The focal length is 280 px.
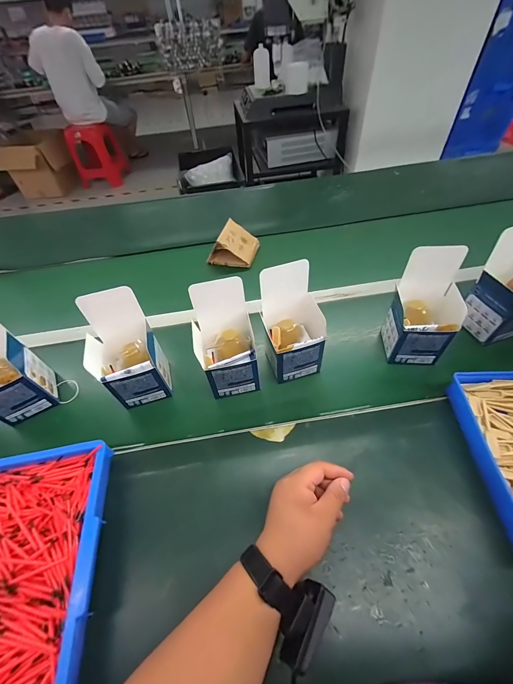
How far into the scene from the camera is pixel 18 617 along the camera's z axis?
0.32 m

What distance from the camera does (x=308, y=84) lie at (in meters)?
1.56

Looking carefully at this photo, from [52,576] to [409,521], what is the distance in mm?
438

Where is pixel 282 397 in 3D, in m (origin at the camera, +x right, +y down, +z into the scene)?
(0.047, 0.100, 0.513)

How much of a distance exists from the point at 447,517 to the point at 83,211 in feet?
3.64

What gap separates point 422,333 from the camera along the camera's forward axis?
0.44m

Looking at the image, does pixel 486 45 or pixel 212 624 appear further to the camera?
pixel 486 45

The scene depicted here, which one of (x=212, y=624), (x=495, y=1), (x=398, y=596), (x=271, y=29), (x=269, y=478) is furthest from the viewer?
(x=271, y=29)

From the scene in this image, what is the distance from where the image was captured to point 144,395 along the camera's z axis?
47.3cm

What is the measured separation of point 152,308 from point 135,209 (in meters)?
0.35

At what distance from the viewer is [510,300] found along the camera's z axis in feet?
1.45

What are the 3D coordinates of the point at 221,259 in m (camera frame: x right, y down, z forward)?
(-0.086, -0.206, 0.711)

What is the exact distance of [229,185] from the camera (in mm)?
1883

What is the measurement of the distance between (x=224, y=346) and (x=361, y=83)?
180.7 cm

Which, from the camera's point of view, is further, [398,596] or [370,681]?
[398,596]

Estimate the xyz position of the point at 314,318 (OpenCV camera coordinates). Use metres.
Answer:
(0.093, -0.038, 0.456)

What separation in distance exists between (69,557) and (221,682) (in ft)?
0.71

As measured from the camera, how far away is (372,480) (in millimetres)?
396

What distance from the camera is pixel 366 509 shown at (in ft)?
1.23

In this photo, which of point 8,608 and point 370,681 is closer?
point 370,681

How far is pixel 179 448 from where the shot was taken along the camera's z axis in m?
0.45

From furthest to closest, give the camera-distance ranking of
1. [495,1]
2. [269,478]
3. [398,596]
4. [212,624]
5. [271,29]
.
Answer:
[271,29] > [495,1] > [269,478] > [398,596] > [212,624]

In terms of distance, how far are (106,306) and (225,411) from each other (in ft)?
0.84
